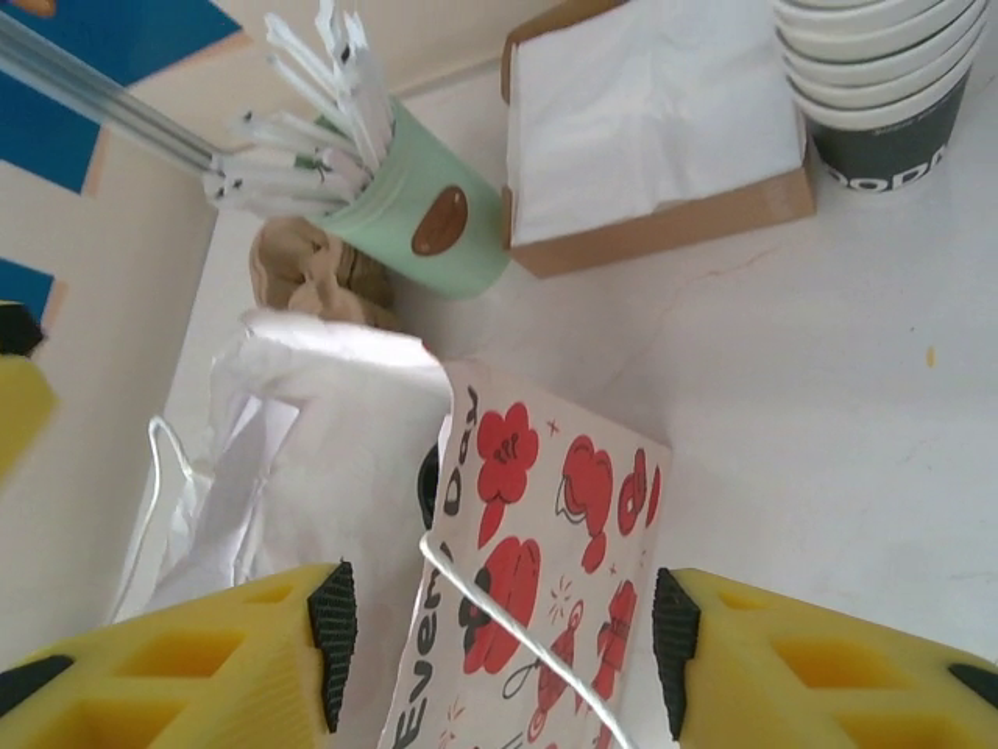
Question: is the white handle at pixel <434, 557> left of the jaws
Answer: Yes.

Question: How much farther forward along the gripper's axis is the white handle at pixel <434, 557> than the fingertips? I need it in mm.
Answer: About 63mm.

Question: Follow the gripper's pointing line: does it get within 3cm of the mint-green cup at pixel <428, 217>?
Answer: No.

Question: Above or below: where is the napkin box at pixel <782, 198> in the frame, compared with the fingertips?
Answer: Above.

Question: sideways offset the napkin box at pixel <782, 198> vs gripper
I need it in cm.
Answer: Right 17.4cm.

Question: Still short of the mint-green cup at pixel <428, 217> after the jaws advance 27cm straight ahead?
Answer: Yes.

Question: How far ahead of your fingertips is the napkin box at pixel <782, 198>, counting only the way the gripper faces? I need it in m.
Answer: About 0.321m.

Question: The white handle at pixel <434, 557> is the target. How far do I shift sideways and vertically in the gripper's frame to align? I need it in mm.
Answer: Left 19mm and down 52mm.

